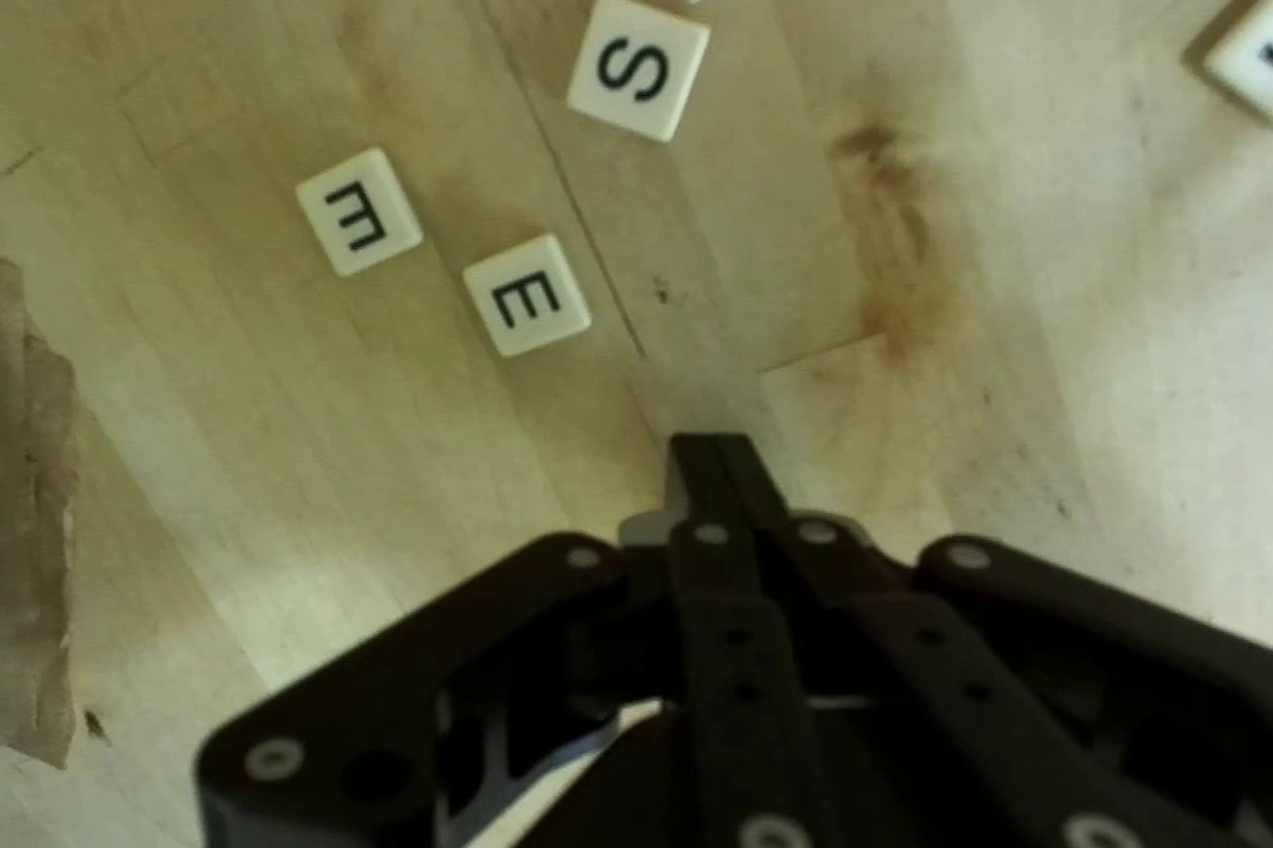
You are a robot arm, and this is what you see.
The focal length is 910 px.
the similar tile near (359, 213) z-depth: 16.8 cm.
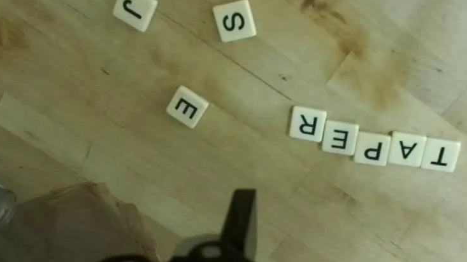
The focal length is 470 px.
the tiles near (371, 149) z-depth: 26.5 cm.
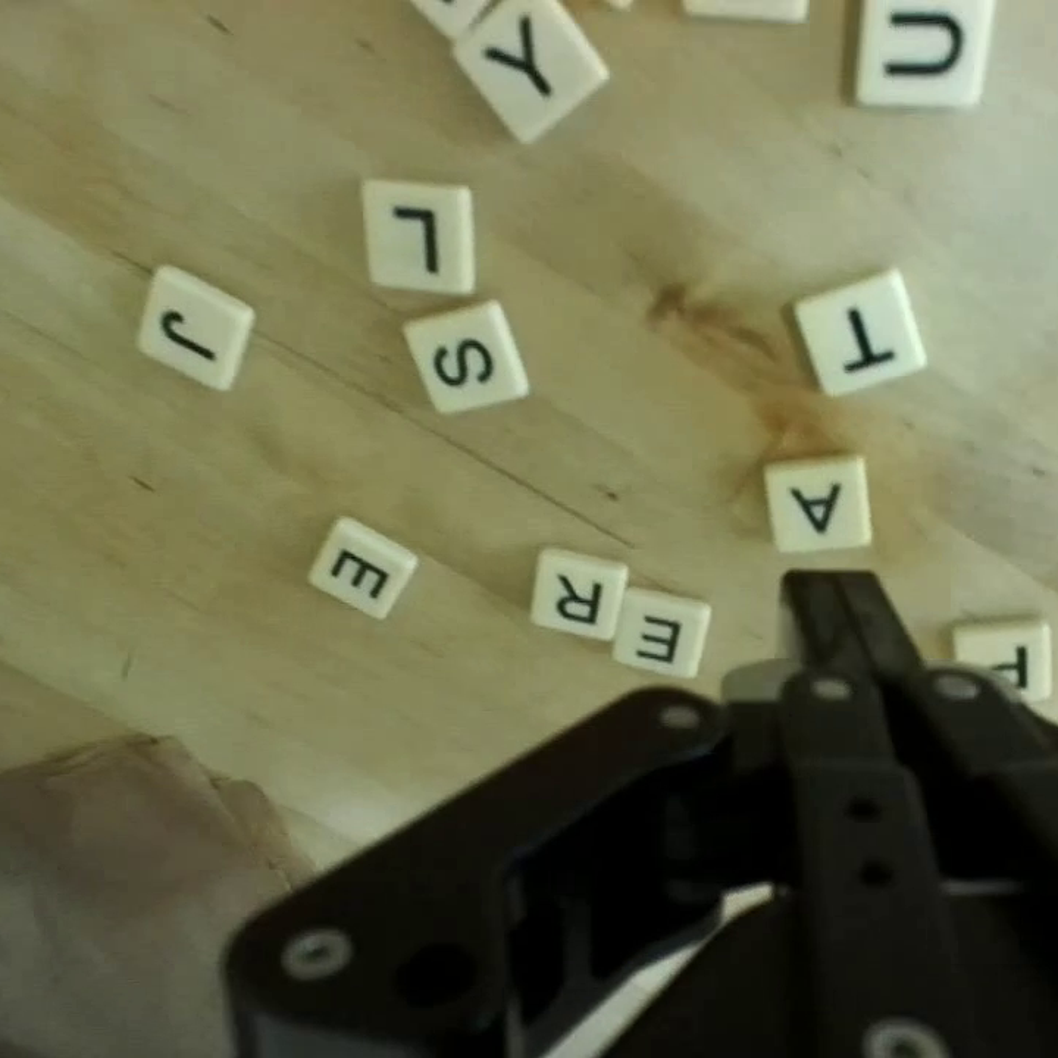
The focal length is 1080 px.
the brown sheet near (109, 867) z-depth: 29.8 cm.
